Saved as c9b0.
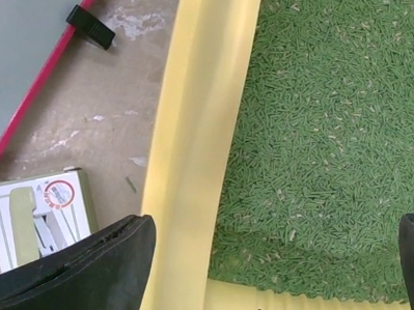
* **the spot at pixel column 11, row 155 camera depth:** 33 centimeters
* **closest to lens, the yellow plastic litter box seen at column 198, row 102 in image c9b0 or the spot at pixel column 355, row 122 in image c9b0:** the yellow plastic litter box seen at column 198, row 102 in image c9b0
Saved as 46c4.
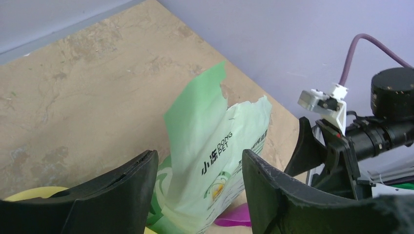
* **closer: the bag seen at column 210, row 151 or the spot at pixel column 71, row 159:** the bag seen at column 210, row 151
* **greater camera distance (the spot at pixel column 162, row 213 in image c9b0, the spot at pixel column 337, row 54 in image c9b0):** the spot at pixel column 337, row 54 in image c9b0
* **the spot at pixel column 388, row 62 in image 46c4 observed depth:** 54 centimeters
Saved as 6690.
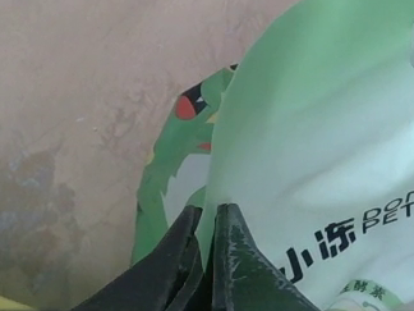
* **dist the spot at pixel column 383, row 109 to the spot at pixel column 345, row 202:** 3 centimeters
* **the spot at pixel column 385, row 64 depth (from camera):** 16 centimeters
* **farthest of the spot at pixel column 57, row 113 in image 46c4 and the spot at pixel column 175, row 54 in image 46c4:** the spot at pixel column 175, row 54 in image 46c4
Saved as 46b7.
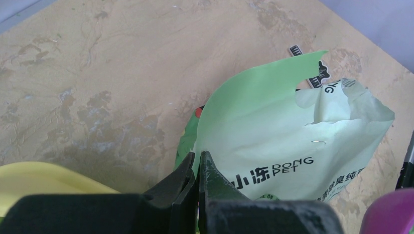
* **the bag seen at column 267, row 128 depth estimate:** 15 centimeters
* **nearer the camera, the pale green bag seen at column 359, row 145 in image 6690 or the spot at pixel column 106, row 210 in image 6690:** the pale green bag seen at column 359, row 145 in image 6690
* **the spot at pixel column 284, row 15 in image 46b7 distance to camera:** 49 centimeters
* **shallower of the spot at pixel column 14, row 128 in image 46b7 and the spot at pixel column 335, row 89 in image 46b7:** the spot at pixel column 335, row 89 in image 46b7
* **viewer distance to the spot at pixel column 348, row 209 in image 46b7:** 37 centimeters
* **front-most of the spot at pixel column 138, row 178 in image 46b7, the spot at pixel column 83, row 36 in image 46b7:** the spot at pixel column 138, row 178 in image 46b7
